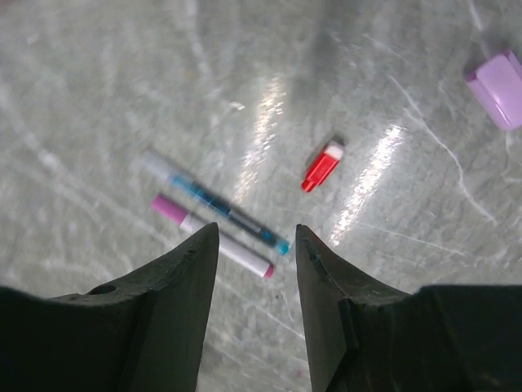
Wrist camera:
Which way should the gripper drift, left or right, to steer clear of the lilac cap near column 499, row 88? Answer: left
At a constant speed, which of the blue pen near column 216, row 204 or the lilac cap near column 499, row 88 would the camera reach later if heading straight for it? Answer: the blue pen
If a person has spotted the pink pen near column 236, row 251, is looking rightward in the picture the right advice for finding the lilac cap near column 499, row 88? Answer: yes
Which way would a fan aimed from the red cap near column 322, row 166 at the pink pen near column 236, row 251 push the air, right or left as seen by the camera? Answer: left
After applying np.flipud to the image, which would appear lower, the lilac cap near column 499, row 88 or the pink pen near column 236, row 251? Answer: the lilac cap
If each object's y is its pixel distance from the top edge of the image, which is nearer zero, the lilac cap near column 499, row 88 or the pink pen near column 236, row 251? Answer: the lilac cap
